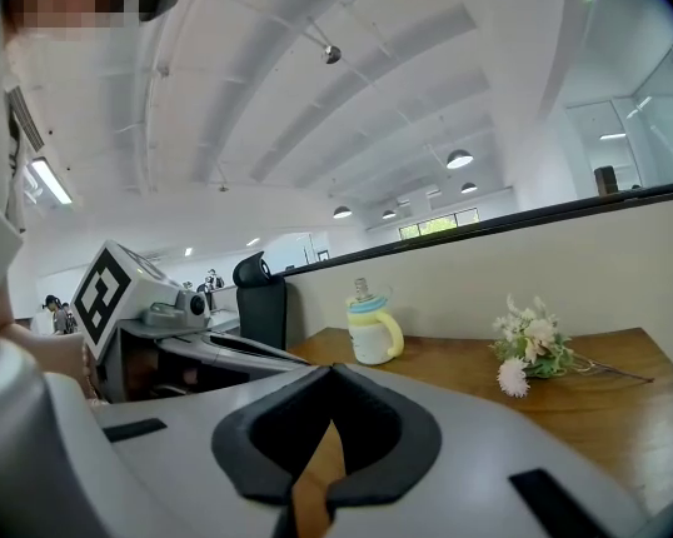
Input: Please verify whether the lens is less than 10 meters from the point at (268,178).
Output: yes
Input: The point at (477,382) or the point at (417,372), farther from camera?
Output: the point at (417,372)
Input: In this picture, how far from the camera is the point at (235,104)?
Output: 2.08 meters
